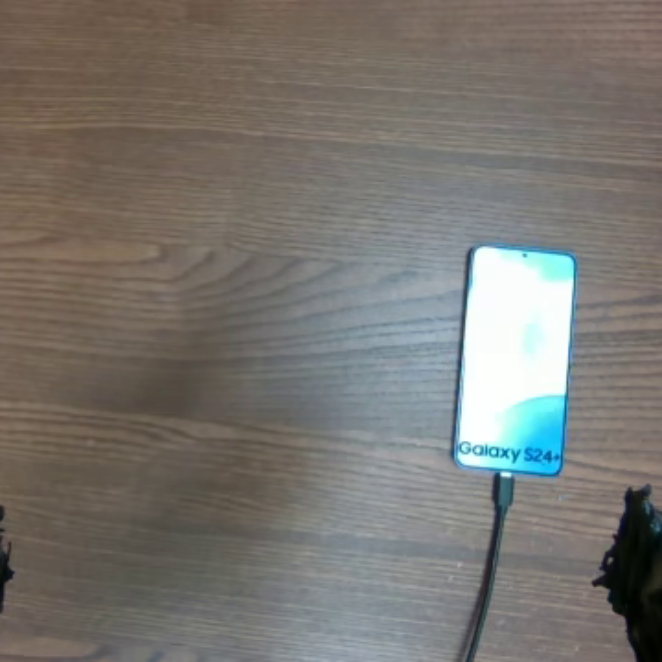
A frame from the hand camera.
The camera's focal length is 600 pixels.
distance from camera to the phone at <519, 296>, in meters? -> About 0.421 meters
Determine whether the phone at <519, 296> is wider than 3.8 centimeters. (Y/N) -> Y
